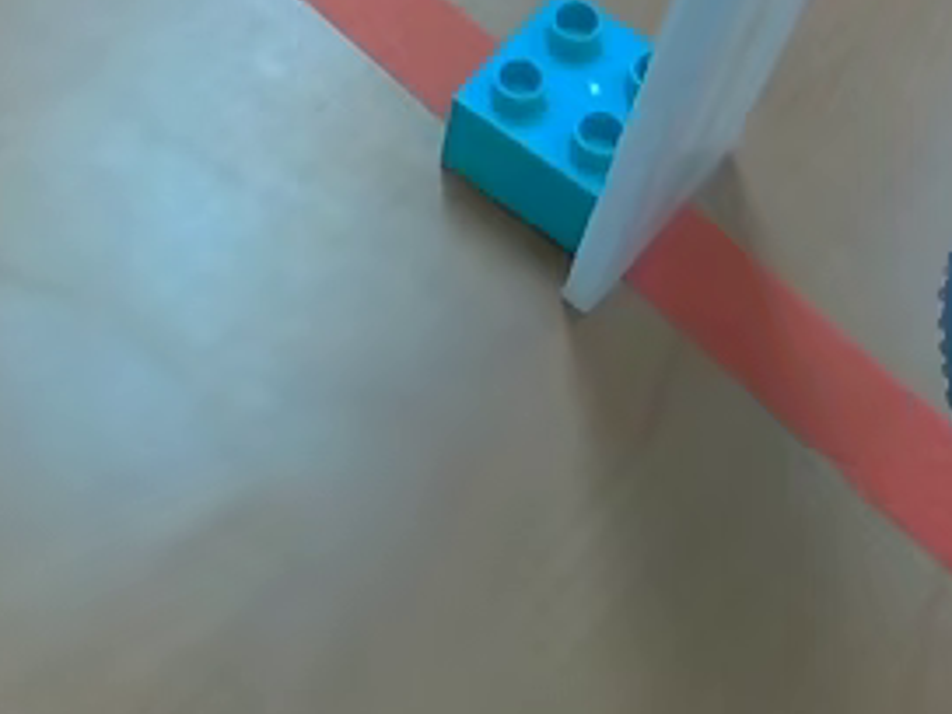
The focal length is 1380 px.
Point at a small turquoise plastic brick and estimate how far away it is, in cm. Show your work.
Position in the image: (533, 124)
Opposite edges: (497, 201), (612, 21)
Span in pixels = √((612 - 497)² + (201 - 21)²) = 214 px
Real span ≈ 3.5 cm
Distance from the camera = focal length × real span / span in pixels = 1380 × 3.5 / 214 = 22.6 cm
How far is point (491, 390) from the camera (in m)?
0.213
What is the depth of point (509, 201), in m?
0.226
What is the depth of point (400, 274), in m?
0.221
